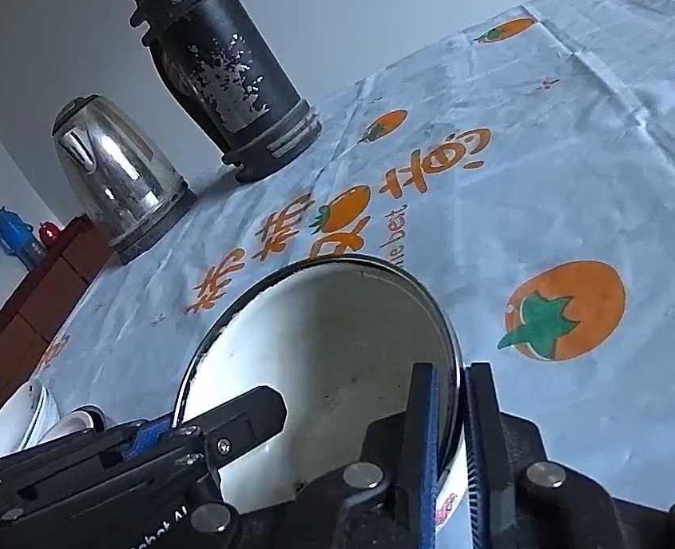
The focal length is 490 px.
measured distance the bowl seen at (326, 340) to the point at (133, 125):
65.1 centimeters.
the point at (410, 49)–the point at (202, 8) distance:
136.5 centimeters.
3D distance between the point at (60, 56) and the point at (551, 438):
257.0 centimeters.
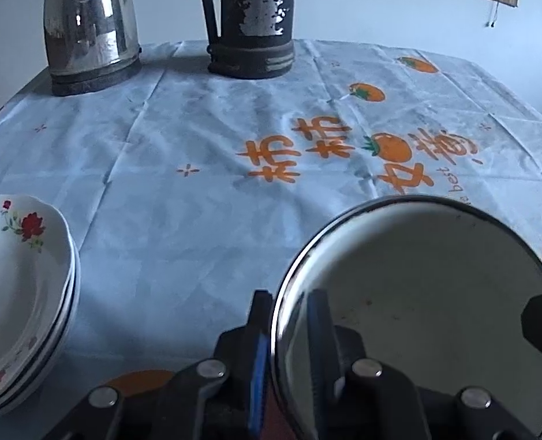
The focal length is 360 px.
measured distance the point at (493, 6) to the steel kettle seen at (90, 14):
203.8 centimeters.
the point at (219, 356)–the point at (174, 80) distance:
47.5 centimeters.
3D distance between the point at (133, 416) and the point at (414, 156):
35.8 centimeters.
